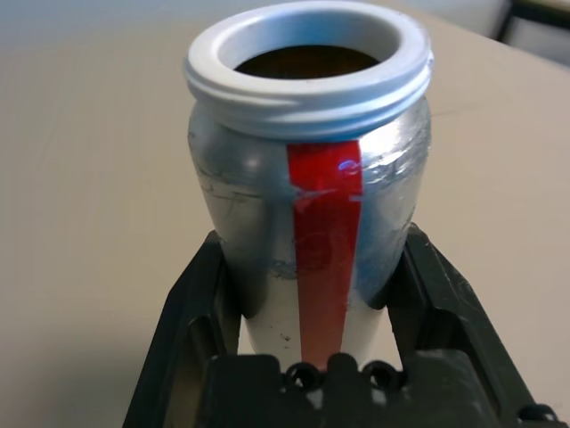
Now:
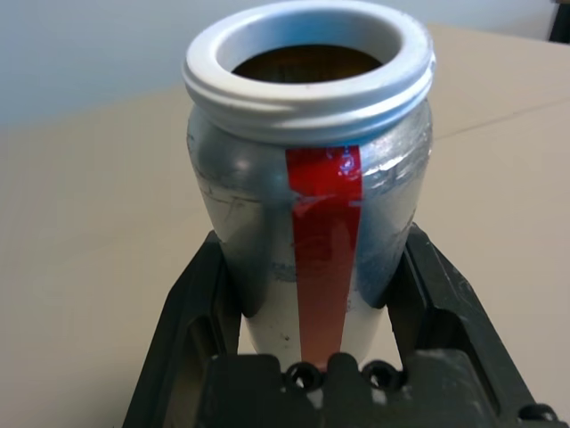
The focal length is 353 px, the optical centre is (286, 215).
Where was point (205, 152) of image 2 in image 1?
on the gripper
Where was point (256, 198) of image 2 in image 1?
on the gripper
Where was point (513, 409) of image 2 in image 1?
on the gripper
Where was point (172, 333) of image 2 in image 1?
on the gripper
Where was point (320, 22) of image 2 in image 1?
moved
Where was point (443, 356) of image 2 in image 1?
on the gripper
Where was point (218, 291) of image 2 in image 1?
on the gripper
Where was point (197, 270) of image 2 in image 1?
on the gripper
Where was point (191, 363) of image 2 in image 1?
on the gripper
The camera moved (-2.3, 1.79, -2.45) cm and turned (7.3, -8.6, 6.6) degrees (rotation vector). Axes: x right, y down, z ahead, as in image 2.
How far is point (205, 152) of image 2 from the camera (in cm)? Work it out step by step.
Match in image 1: it moves with the camera, so can't triangulate
Depth by eye ≈ 6.6 cm
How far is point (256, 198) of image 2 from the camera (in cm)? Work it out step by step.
Match in image 1: it moves with the camera, so can't triangulate
Depth by eye ≈ 6.2 cm
